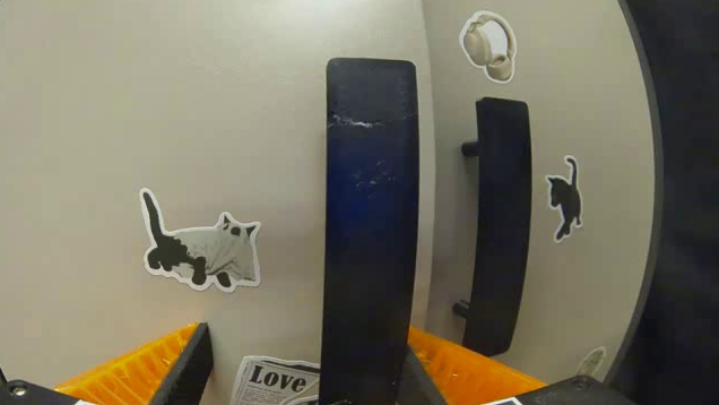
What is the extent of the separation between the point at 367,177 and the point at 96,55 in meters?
0.131

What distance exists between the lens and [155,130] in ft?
0.402

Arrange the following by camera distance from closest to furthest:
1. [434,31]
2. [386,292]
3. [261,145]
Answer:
[386,292], [261,145], [434,31]

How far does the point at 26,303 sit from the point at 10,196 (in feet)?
0.201

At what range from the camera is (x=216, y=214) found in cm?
13.0

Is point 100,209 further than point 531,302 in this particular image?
No

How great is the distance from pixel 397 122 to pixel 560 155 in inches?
5.28

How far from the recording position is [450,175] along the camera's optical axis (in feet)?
0.549

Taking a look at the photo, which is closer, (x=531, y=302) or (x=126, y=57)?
(x=126, y=57)

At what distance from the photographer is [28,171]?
0.110 m

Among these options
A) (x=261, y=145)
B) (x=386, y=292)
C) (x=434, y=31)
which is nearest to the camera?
(x=386, y=292)

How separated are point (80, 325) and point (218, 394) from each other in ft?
0.239

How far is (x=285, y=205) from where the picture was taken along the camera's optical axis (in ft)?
0.441

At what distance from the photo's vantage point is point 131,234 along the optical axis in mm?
123

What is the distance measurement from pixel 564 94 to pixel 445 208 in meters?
0.114

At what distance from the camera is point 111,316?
0.123 m

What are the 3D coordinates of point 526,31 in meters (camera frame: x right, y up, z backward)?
(0.105, 0.110, -0.178)

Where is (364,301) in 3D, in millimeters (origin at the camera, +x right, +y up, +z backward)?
(2, -34, -107)

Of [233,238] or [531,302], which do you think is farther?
[531,302]

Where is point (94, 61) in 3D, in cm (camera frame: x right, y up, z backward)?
(-11.3, 6.8, -11.4)

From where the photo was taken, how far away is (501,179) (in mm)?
147

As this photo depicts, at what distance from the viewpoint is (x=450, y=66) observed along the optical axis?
0.549 ft

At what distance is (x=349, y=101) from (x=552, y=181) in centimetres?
14.3
